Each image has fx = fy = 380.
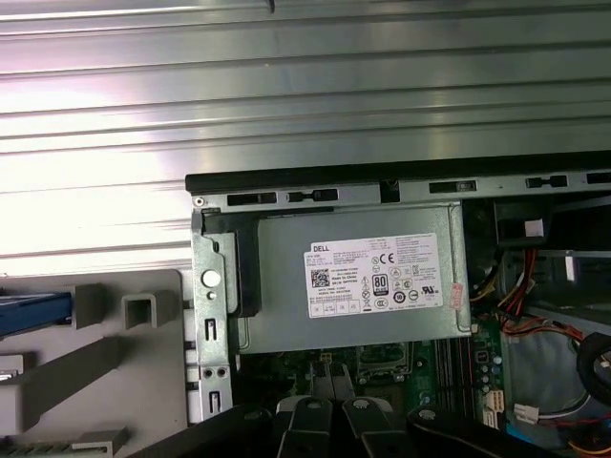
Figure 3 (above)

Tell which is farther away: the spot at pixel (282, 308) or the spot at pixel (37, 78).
spot at pixel (37, 78)
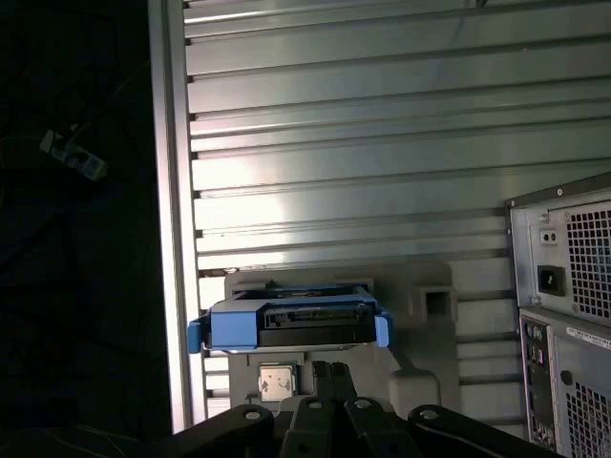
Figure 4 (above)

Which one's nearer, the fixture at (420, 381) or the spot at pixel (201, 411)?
fixture at (420, 381)
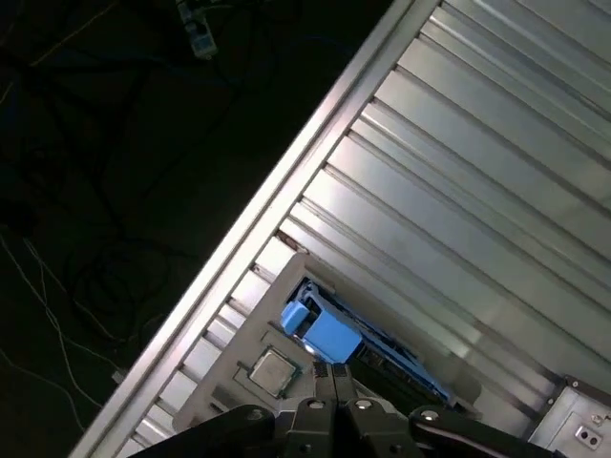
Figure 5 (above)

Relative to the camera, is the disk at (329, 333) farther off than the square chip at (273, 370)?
No.
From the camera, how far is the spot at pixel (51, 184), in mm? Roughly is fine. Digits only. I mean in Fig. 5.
1214
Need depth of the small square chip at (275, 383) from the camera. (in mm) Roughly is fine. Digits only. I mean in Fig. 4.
349
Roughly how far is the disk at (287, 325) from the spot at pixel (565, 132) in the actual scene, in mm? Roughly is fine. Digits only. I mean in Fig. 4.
335
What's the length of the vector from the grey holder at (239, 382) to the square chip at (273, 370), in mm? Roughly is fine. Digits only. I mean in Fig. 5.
34
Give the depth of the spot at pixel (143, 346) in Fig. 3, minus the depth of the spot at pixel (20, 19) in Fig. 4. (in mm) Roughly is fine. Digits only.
-924
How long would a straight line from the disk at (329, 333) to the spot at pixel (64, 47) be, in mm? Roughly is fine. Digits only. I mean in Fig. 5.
1450
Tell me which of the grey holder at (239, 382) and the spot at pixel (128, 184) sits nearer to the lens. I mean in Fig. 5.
grey holder at (239, 382)
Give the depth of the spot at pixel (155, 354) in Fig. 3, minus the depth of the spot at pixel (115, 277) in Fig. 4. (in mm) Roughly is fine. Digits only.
-871
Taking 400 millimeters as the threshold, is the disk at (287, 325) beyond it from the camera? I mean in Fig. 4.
No.
